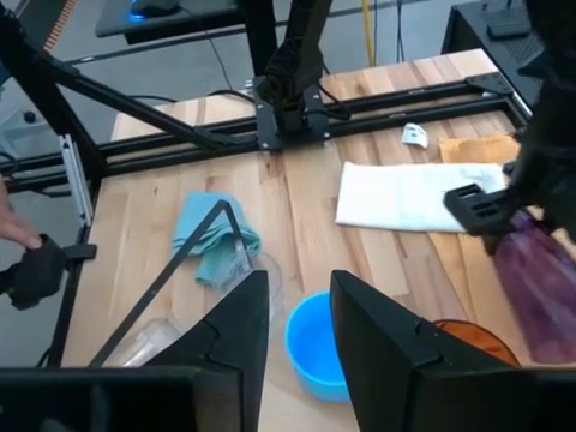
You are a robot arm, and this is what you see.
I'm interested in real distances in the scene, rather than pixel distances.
The spot at pixel (430, 334) and the spot at pixel (257, 115): distance?
Roughly 69 centimetres.

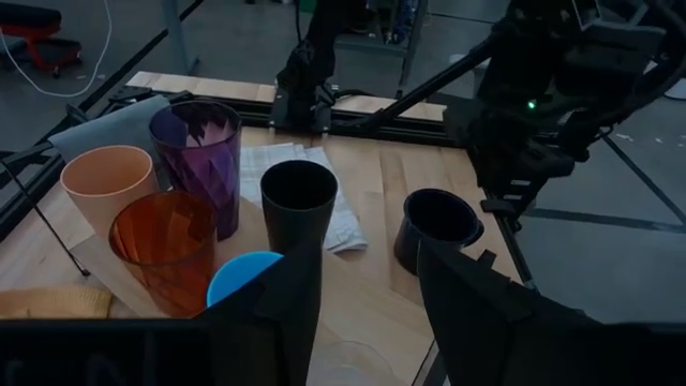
The spot at pixel (372, 209) and the spot at pixel (652, 183): distance?
Roughly 278 centimetres.

